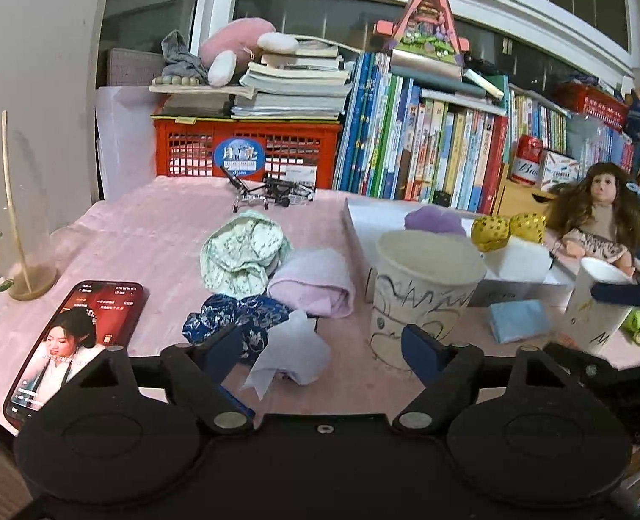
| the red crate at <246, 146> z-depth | 57 centimeters |
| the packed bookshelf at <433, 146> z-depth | 61 centimeters |
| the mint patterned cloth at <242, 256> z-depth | 27 centimeters |
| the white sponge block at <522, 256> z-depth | 33 centimeters |
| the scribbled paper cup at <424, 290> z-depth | 17 centimeters |
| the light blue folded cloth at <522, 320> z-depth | 25 centimeters |
